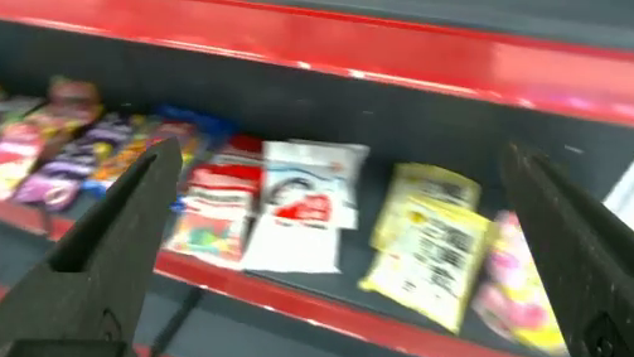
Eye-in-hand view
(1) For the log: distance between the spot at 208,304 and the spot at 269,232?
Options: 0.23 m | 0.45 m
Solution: 0.45 m
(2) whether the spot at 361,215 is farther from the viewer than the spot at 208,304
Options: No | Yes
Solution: No
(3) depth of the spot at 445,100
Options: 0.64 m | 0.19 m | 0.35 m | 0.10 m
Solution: 0.64 m
